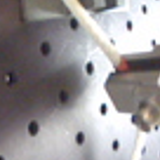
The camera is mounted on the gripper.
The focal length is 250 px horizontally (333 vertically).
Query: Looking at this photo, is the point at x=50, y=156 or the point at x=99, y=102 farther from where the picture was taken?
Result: Of the point at x=50, y=156 and the point at x=99, y=102, the one farther from the camera is the point at x=99, y=102.
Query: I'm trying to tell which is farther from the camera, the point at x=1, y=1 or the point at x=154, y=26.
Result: Of the point at x=1, y=1 and the point at x=154, y=26, the more remote from the camera is the point at x=154, y=26.
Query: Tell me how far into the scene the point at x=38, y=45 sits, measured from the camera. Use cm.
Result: The point at x=38, y=45 appears at a camera distance of 13.4 cm.
